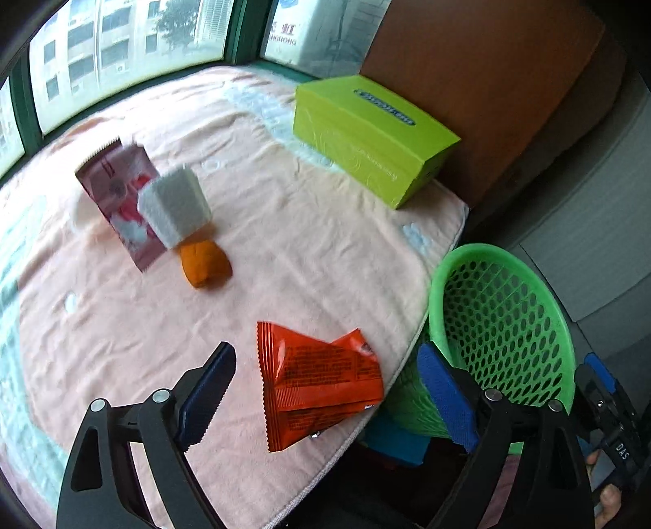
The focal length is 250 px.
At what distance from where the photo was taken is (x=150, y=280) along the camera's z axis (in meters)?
0.19

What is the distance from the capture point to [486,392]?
0.219 feet

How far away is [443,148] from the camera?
0.26 m

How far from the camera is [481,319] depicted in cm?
37.4

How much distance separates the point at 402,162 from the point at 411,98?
0.18 metres

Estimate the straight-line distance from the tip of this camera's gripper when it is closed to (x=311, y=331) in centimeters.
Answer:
7.8

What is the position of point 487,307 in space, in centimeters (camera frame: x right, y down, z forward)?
(27.3, 5.1, 35.5)

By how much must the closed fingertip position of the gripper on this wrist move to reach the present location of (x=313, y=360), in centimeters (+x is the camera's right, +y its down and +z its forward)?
(-0.8, 2.1, 3.0)

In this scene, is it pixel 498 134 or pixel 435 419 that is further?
pixel 498 134

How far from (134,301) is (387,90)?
0.44 metres

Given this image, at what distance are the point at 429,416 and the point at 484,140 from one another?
406 mm

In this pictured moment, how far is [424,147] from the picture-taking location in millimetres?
250

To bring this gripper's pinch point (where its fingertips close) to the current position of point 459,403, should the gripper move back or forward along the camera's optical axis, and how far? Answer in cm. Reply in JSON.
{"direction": "back", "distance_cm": 6.2}

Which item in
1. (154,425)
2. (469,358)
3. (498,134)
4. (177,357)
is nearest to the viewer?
(154,425)

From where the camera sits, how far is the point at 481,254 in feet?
0.95

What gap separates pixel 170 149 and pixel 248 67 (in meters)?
0.49

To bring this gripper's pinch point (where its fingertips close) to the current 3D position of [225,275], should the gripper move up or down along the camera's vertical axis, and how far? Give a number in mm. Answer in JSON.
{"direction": "up", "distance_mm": 36}

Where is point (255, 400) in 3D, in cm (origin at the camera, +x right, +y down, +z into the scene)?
(-5.3, 9.3, 16.8)

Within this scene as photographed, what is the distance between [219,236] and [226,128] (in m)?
0.22

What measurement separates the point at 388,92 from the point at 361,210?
0.22 meters

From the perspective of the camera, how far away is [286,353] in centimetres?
15.6

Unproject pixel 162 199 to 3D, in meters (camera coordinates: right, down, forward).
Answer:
(-0.139, -0.067, 0.175)

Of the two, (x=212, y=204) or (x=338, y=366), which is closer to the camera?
(x=338, y=366)

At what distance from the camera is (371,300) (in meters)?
0.24

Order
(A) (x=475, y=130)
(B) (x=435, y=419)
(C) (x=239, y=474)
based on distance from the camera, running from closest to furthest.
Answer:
(C) (x=239, y=474)
(B) (x=435, y=419)
(A) (x=475, y=130)

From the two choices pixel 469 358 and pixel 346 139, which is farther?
pixel 469 358

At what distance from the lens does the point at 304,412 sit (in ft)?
0.47
